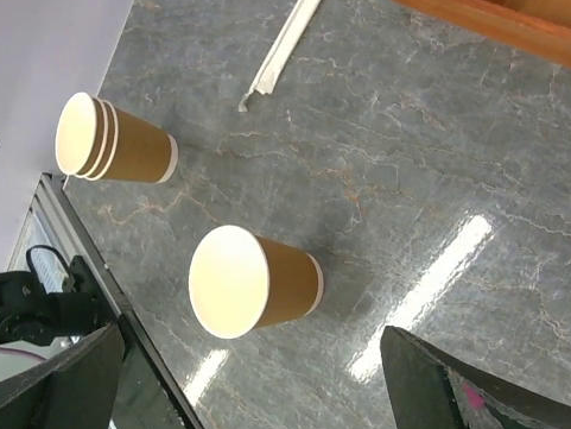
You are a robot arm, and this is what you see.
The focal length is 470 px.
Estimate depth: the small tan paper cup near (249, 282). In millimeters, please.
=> It's 347 millimeters away.
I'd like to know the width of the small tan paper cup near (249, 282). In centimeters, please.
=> I'd say 10.8 centimeters.
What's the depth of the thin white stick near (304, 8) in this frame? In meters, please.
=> 0.436 meters, roughly.
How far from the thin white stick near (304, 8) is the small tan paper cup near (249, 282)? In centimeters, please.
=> Roughly 27.6 centimeters in a straight line.
